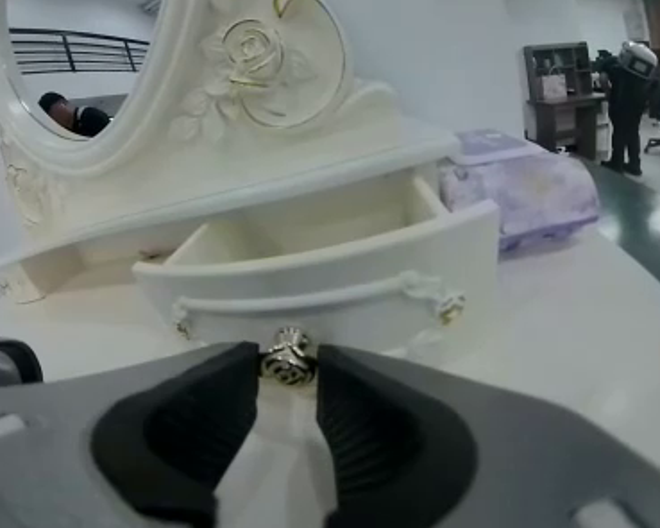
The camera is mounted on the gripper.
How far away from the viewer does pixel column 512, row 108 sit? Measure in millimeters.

Roughly 256 mm from the viewpoint.

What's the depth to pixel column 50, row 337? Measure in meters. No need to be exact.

Looks like 0.22 m.

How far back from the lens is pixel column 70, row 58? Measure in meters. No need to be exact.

Close to 2.57 m.

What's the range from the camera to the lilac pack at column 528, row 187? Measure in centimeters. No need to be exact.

Somewhere near 16 cm.

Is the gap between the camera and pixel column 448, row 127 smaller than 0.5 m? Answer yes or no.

Yes

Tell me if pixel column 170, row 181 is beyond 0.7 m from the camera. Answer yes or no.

No

